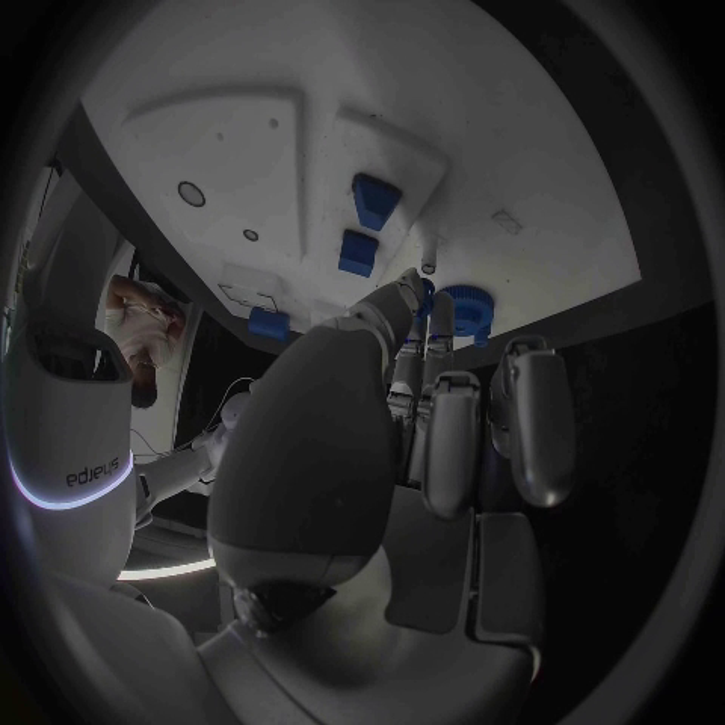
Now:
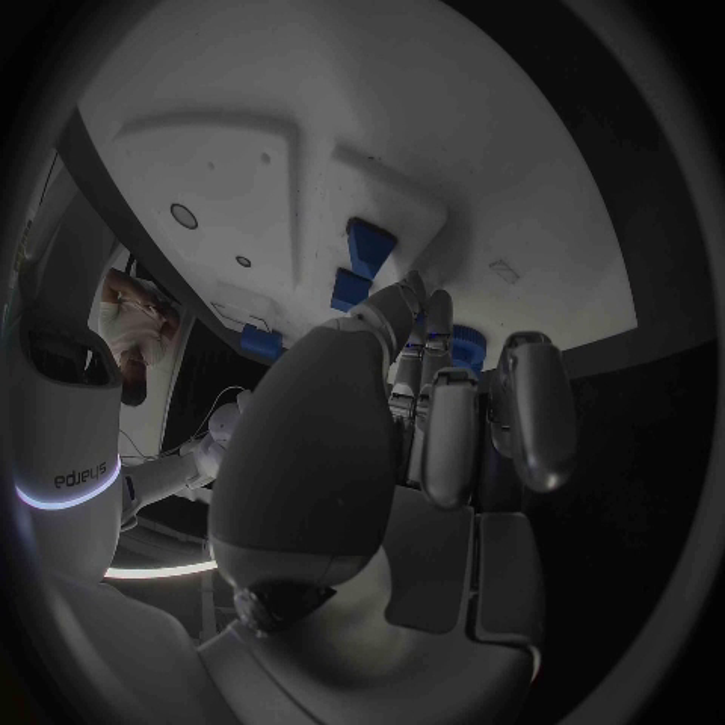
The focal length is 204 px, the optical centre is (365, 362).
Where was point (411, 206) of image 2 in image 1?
[413, 157]
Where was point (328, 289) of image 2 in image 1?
[335, 255]
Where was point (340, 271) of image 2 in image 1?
[347, 233]
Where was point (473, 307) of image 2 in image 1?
[478, 263]
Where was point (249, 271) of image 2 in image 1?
[257, 245]
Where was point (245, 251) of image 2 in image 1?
[252, 223]
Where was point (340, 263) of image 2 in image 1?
[347, 224]
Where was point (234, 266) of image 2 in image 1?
[242, 242]
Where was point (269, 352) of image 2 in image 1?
[278, 334]
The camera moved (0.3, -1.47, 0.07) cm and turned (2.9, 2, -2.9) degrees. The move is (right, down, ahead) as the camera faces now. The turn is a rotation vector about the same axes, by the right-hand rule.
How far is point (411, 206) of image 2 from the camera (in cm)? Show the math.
Match in image 1: (413, 157)
Lens distortion: too large to triangulate
Estimated depth ≈ 7.3 cm
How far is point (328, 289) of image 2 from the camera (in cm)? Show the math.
Match in image 1: (335, 255)
Lens distortion: too large to triangulate
Estimated depth ≈ 14.0 cm
